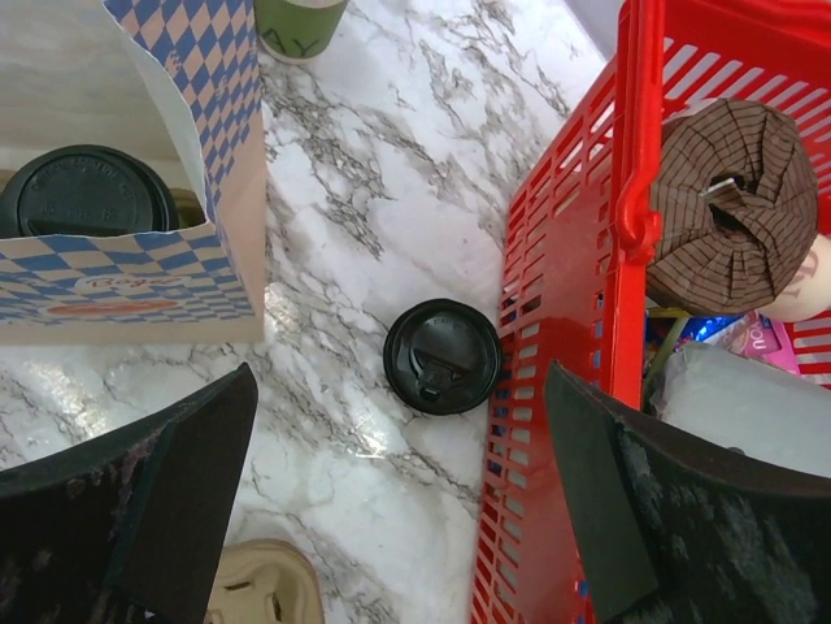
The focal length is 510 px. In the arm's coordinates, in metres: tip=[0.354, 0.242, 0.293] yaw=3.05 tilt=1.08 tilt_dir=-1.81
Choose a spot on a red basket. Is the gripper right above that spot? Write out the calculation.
Red basket: pixel (584, 230)
Going straight down, the gripper lands at: (324, 402)
Gap right in the picture ≈ 0.133 m
Gap up in the picture ≈ 0.093 m
Picture right, in the arm's axes = (cos(yaw), sin(yaw)) = (cos(3.05), sin(3.05)) = (-0.996, 0.091)
Picture up, in the arm's axes = (-sin(yaw), cos(yaw)) = (-0.091, -0.996)
Move = gap right · picture right + gap up · picture up = 0.133 · (-0.996, 0.091) + 0.093 · (-0.091, -0.996) = (-0.141, -0.081) m
Goal = tip + move = (0.354, 0.242) + (-0.141, -0.081) = (0.213, 0.161) m
Distance to move = √((-0.141)² + (-0.081)²) = 0.163 m
Lined up (within 0.02 m)? 0.163 ≥ 0.02, so no
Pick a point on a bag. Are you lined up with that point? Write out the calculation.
Bag: pixel (108, 51)
Going straight down, the gripper lands at: (324, 402)
Gap right in the picture ≈ -0.128 m
Gap up in the picture ≈ 0.177 m
Picture right, in the arm's axes = (cos(yaw), sin(yaw)) = (cos(3.05), sin(3.05)) = (-0.996, 0.091)
Picture up, in the arm's axes = (-sin(yaw), cos(yaw)) = (-0.091, -0.996)
Move = gap right · picture right + gap up · picture up = -0.128 · (-0.996, 0.091) + 0.177 · (-0.091, -0.996) = (0.111, -0.188) m
Goal = tip + move = (0.354, 0.242) + (0.111, -0.188) = (0.465, 0.054) m
Distance to move = √(0.111² + (-0.188)²) = 0.218 m
Lined up (within 0.02 m)? 0.218 ≥ 0.02, so no
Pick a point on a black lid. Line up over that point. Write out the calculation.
Black lid: pixel (443, 354)
Going straight down, the gripper lands at: (324, 402)
Gap right in the picture ≈ 0.092 m
Gap up in the picture ≈ 0.038 m
Picture right, in the arm's axes = (cos(yaw), sin(yaw)) = (cos(3.05), sin(3.05)) = (-0.996, 0.091)
Picture up, in the arm's axes = (-sin(yaw), cos(yaw)) = (-0.091, -0.996)
Move = gap right · picture right + gap up · picture up = 0.092 · (-0.996, 0.091) + 0.038 · (-0.091, -0.996) = (-0.095, -0.029) m
Goal = tip + move = (0.354, 0.242) + (-0.095, -0.029) = (0.259, 0.213) m
Distance to move = √((-0.095)² + (-0.029)²) = 0.099 m
Lined up before the move (within 0.02 m)? 0.099 ≥ 0.02, so no
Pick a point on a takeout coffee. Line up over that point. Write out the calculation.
Takeout coffee: pixel (79, 189)
Going straight down, the gripper lands at: (324, 402)
Gap right in the picture ≈ -0.142 m
Gap up in the picture ≈ 0.109 m
Picture right, in the arm's axes = (cos(yaw), sin(yaw)) = (cos(3.05), sin(3.05)) = (-0.996, 0.091)
Picture up, in the arm's axes = (-sin(yaw), cos(yaw)) = (-0.091, -0.996)
Move = gap right · picture right + gap up · picture up = -0.142 · (-0.996, 0.091) + 0.109 · (-0.091, -0.996) = (0.132, -0.121) m
Goal = tip + move = (0.354, 0.242) + (0.132, -0.121) = (0.486, 0.121) m
Distance to move = √(0.132² + (-0.121)²) = 0.179 m
Lined up before the move (within 0.02 m)? 0.179 ≥ 0.02, so no
